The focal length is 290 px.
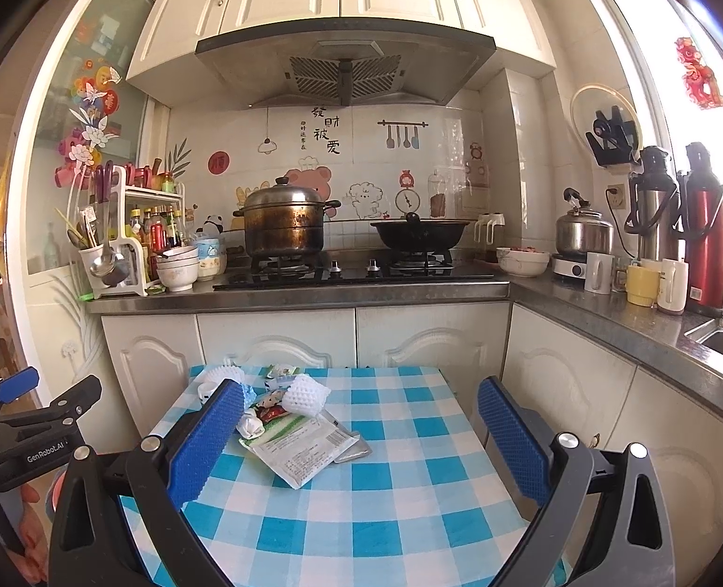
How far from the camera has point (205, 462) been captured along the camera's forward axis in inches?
2.84

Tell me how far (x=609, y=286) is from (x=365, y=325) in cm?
63.6

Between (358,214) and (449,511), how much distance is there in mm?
1064

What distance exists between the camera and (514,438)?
7.5 cm

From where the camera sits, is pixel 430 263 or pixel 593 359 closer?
pixel 593 359

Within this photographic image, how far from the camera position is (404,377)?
0.656 m

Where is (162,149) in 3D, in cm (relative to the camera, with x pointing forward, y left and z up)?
(99.0, 92.8, 68.1)

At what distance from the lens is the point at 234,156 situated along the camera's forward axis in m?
1.059

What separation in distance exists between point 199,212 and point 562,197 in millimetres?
1503

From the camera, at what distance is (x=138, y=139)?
83.7cm

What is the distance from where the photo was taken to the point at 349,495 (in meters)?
0.324

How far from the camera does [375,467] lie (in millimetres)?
380

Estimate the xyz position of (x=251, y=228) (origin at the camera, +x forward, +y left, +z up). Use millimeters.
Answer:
(808, 329, 195)

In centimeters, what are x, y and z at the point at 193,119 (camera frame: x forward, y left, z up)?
(99.3, 77.6, 81.3)

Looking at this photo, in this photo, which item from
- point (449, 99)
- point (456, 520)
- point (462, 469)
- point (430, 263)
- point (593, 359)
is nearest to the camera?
point (456, 520)

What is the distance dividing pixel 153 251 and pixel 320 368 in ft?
2.128

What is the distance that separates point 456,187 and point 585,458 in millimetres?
1260

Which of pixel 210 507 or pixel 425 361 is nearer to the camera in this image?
pixel 210 507

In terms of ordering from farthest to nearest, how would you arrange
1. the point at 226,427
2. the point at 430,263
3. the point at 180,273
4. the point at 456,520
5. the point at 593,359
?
the point at 430,263, the point at 180,273, the point at 593,359, the point at 456,520, the point at 226,427

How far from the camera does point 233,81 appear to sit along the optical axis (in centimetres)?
75.6

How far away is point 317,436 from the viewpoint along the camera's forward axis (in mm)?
403

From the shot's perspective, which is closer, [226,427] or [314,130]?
[226,427]

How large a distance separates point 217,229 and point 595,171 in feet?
5.127
